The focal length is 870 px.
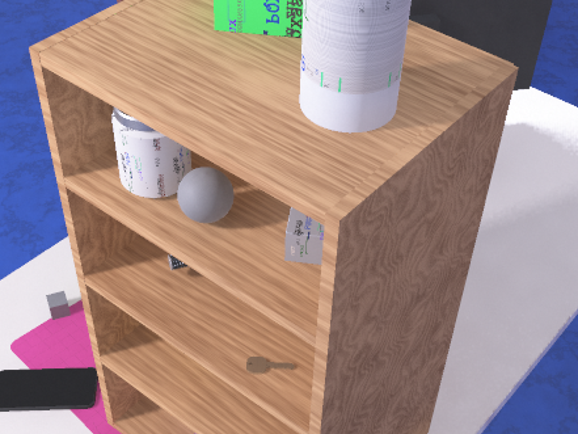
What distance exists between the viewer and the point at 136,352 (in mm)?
1156

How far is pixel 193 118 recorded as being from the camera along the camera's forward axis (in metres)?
0.770

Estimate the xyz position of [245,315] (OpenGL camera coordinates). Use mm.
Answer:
(-50, -114, -1006)

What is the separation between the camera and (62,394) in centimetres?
129.4

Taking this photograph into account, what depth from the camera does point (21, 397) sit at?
1.287 meters

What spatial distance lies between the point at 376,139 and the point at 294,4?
0.594 feet

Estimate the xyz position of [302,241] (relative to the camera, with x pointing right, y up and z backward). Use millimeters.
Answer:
(13, -24, -837)

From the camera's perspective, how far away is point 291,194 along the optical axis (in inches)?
27.55

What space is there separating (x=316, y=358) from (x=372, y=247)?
0.125 metres

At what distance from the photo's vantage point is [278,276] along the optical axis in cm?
84.3

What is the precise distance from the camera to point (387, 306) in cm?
85.9

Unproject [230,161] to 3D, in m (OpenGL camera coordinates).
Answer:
(-0.049, 0.046, -0.731)

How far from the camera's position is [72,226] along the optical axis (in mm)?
991

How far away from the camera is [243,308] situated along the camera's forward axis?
101.4 centimetres
